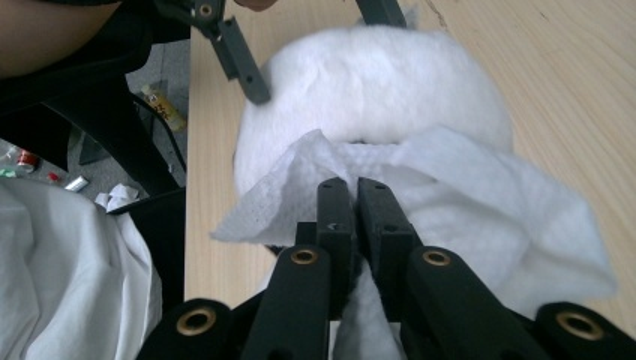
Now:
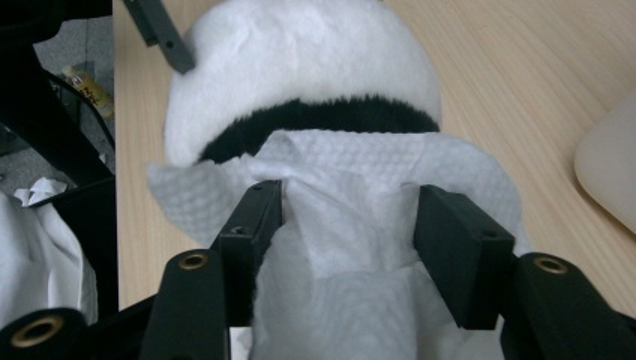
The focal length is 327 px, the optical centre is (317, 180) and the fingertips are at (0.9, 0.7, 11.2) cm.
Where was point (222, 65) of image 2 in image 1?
[291, 105]
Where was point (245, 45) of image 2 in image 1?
[313, 87]
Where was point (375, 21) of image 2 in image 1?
[444, 61]
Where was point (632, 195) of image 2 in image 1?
out of view
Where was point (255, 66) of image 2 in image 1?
[322, 107]
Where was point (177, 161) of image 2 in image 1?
[244, 191]
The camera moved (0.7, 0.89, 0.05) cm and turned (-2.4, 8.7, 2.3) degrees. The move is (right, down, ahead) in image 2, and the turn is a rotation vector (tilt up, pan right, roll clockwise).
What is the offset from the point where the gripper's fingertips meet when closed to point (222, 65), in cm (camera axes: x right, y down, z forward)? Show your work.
In image 1: (291, 105)
Lens distortion: small, but the shift is too small to rely on once the turn is undone
Depth by eye ≈ 13.1 cm
Right of the camera = (x - centre x) * depth / focal length = (222 - 317) * 13.1 / 327 = -3.8 cm
Down from the camera = (y - centre y) * depth / focal length = (65 - 180) * 13.1 / 327 = -4.6 cm
From the fingertips = (right, down, depth) - fingertips = (-3.8, -4.6, 13.1) - (0.9, 0.7, 11.2) = (-4.7, -5.3, 1.9) cm
Would closing now pinch that exact spot? no
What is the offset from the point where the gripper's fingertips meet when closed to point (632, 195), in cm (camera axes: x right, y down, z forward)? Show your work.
In image 1: out of view, so can't triangulate
Depth by eye ≈ 17.9 cm
Right of the camera = (x - centre x) * depth / focal length = (632 - 317) * 17.9 / 327 = 17.2 cm
Down from the camera = (y - centre y) * depth / focal length = (195 - 180) * 17.9 / 327 = 0.8 cm
From the fingertips = (right, down, depth) - fingertips = (17.2, 0.8, 17.9) - (0.9, 0.7, 11.2) = (16.3, 0.1, 6.7) cm
Would closing now pinch that exact spot? no
